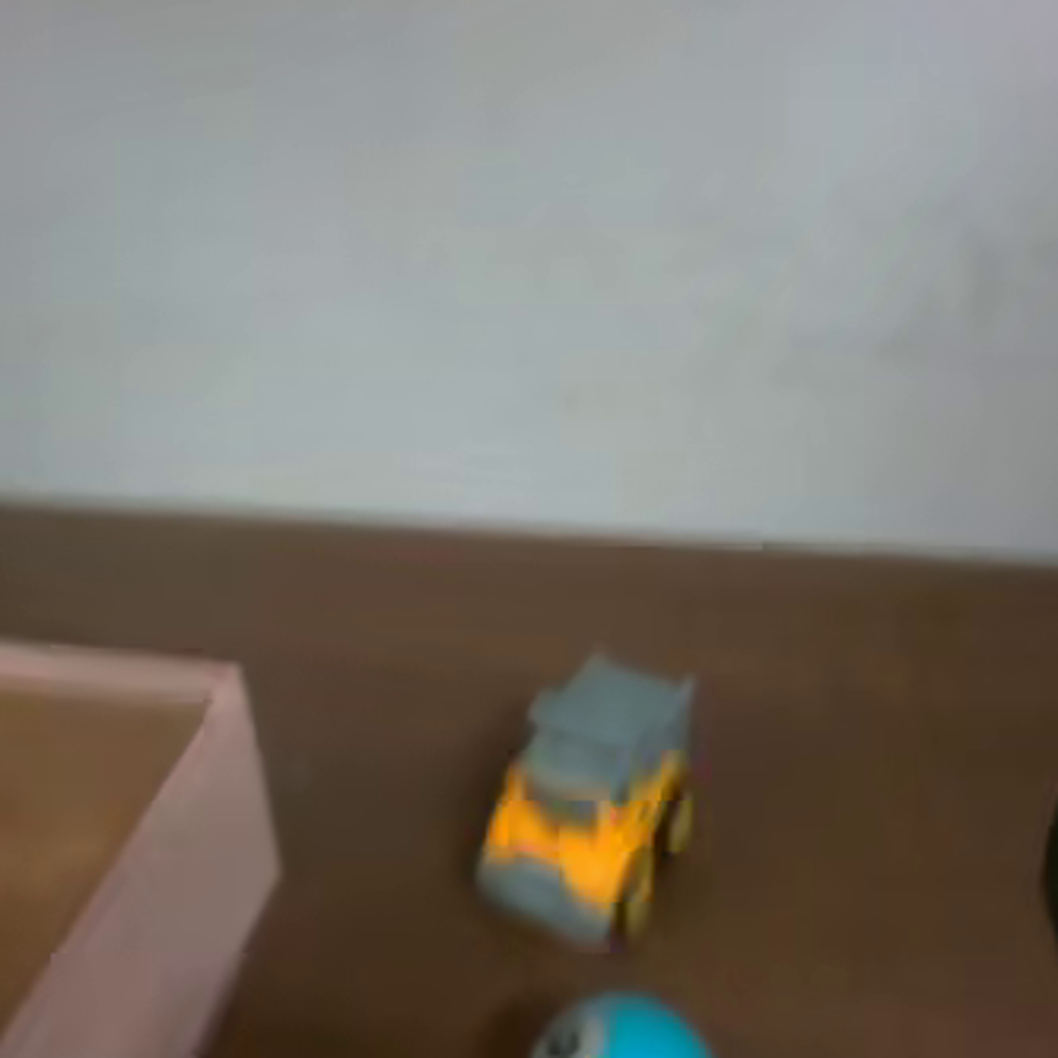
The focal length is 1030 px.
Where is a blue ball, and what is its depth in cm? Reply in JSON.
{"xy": [637, 1034], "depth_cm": 29.5}
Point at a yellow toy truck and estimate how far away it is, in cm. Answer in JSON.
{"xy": [595, 795], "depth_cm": 37.7}
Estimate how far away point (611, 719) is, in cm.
40.3
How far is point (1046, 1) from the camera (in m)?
0.480
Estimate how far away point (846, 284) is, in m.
0.563
